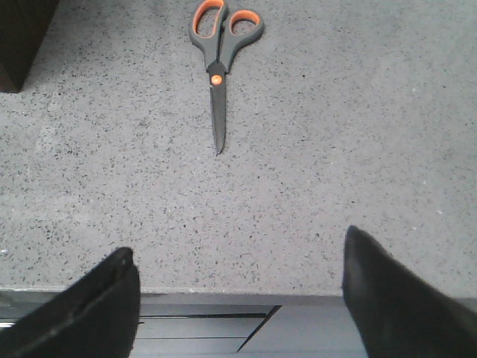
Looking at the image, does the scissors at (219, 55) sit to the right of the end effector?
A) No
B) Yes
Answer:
A
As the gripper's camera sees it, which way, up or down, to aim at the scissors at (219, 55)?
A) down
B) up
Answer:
B
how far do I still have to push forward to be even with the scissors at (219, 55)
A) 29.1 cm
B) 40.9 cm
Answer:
A
